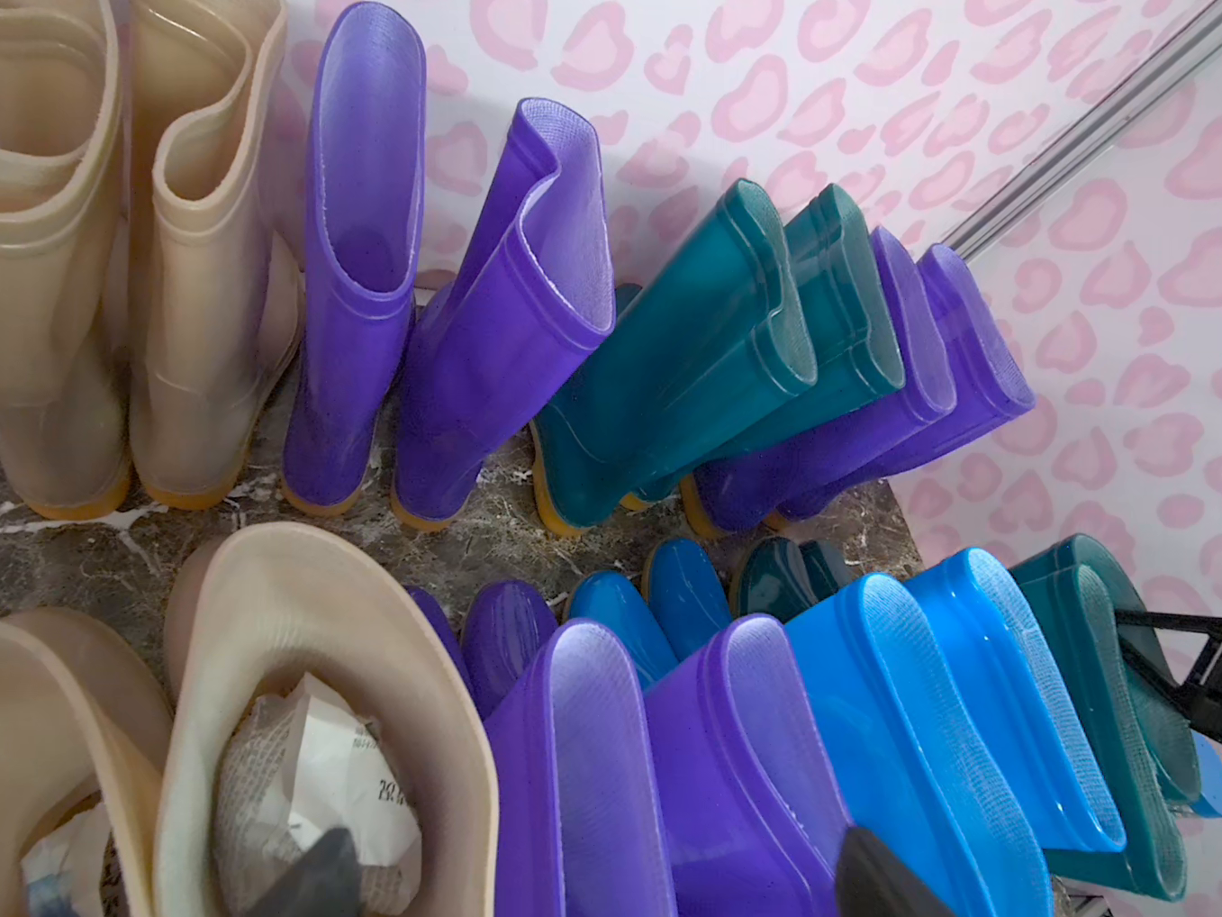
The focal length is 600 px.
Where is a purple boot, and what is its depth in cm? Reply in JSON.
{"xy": [509, 331], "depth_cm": 30.3}
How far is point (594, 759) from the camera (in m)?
0.22
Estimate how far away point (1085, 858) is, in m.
0.37
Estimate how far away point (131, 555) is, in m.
0.40
